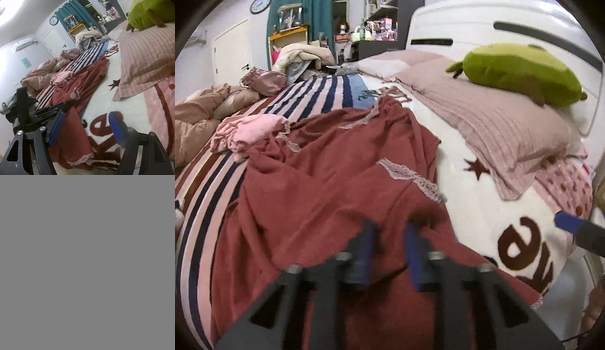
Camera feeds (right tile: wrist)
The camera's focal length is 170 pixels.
[request] Of the two, pixel (x=436, y=276) and the pink pillow at (x=492, y=124), which one is farther back?
[reply] pink pillow at (x=492, y=124)
[request] What's the z-distance of the red garment at (x=336, y=188) from the camera? [mm]
[reply] 156
[request] Which is the closer of the two, the striped blanket at (x=325, y=91) or pixel (x=354, y=314)?
[reply] pixel (x=354, y=314)
[request] Could you check if pixel (x=513, y=126) is closer to the camera than 300 mm? Return a boolean.
[reply] true
[request] How far is pixel (x=410, y=44) from me, looking through this camera? [mm]
[reply] 1011
